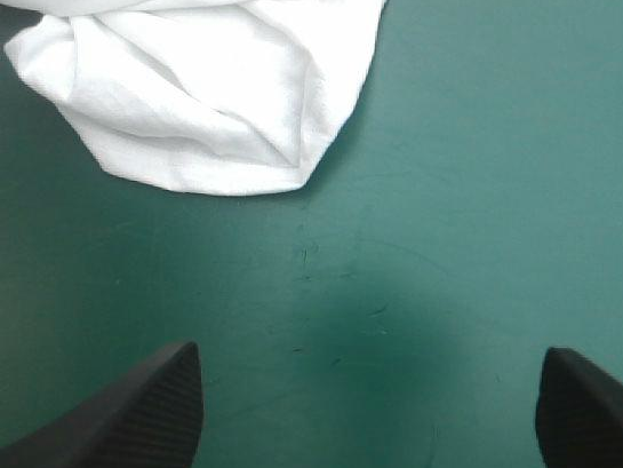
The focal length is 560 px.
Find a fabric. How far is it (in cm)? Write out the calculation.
Location: (194, 90)
Edge pixels: (38, 91), (359, 91)
Size in the image = 359 - 38 = 321 px
True size ≈ 14.8 cm
Depth = focal length · true size / size in the image = 560 · 14.8 / 321 = 25.8 cm
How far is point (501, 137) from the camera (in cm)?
27.8
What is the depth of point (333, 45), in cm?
27.3
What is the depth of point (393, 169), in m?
0.277
